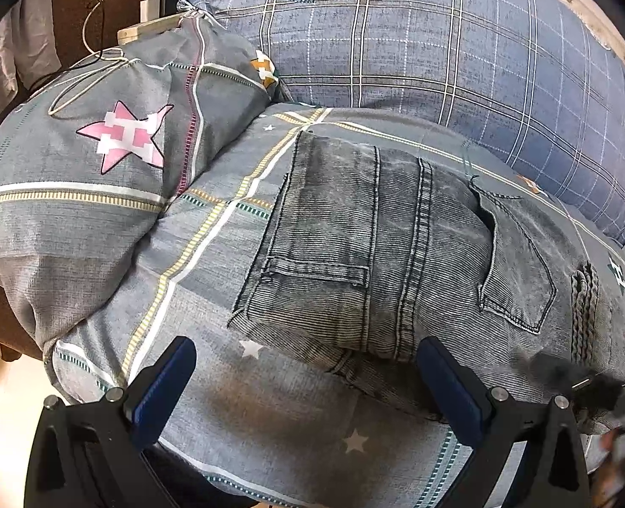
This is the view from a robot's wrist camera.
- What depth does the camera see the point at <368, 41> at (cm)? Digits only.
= 31.2
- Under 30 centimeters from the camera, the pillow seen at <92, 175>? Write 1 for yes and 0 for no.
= 1
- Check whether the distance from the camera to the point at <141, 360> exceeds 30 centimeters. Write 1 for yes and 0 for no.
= 0
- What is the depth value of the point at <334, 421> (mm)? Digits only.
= 136
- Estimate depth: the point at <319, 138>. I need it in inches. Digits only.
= 8.0
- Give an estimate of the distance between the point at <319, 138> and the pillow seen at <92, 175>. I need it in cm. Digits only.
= 19.3
